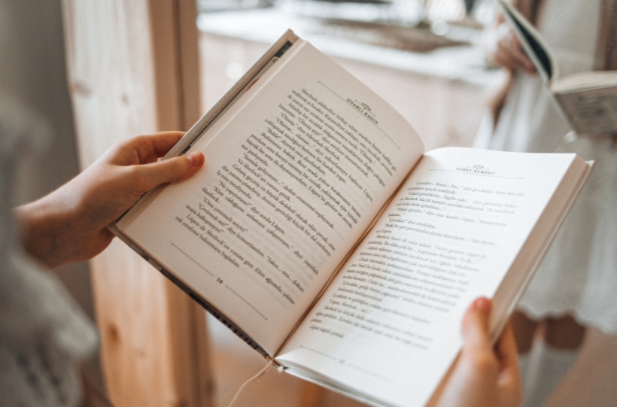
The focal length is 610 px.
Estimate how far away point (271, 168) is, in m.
0.388
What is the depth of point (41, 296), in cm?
23.5
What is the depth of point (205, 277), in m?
0.363
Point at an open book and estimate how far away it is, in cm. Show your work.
Pixel: (345, 227)
Edges: (150, 193), (533, 265)
Span in pixels = √((533 − 150)² + (265 − 193)²) = 390 px
Physical span ≈ 24.0 cm
Distance from the camera = focal length × physical span ÷ span in pixels = 610 × 24.0 ÷ 390 = 37.5 cm
